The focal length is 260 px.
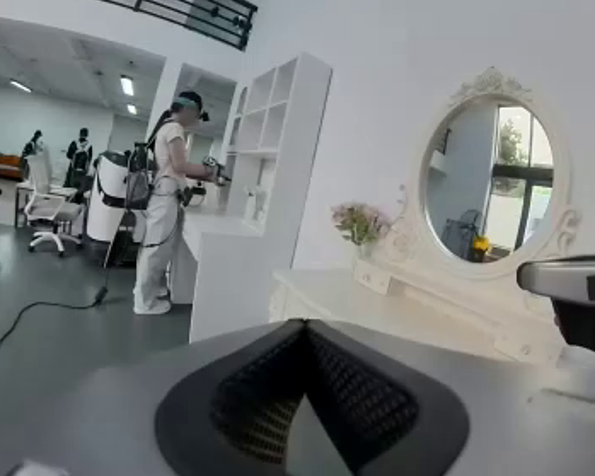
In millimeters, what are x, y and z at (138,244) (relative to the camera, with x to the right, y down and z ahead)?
(-1091, 72, 1630)

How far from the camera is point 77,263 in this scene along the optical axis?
186.6 centimetres

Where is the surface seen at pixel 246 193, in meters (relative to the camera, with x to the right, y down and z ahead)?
(-0.401, -0.342, 1.967)

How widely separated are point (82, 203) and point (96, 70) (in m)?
2.051

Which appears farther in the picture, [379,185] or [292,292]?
[379,185]

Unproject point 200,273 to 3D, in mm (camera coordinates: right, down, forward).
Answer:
(-506, 195, 1312)

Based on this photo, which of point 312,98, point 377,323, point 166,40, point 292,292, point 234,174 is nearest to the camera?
point 377,323

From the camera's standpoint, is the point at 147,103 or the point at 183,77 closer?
the point at 183,77

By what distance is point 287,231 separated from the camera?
1553 millimetres

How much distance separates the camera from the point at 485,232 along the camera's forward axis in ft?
2.498

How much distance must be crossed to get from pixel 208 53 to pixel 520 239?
11.176 feet

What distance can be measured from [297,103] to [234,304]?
122.2cm

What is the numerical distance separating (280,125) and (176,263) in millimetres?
1245

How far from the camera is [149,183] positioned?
1473 mm

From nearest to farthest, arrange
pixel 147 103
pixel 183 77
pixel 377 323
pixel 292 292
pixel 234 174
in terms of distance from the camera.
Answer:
1. pixel 377 323
2. pixel 292 292
3. pixel 234 174
4. pixel 183 77
5. pixel 147 103

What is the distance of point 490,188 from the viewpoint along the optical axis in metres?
0.744

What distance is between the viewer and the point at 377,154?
1.137 metres

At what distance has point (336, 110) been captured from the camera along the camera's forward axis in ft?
4.472

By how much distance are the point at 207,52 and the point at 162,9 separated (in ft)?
2.534

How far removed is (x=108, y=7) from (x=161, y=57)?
845 mm

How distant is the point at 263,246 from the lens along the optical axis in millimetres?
1490

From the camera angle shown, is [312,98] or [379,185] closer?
[379,185]

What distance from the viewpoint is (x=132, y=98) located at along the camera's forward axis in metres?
3.503
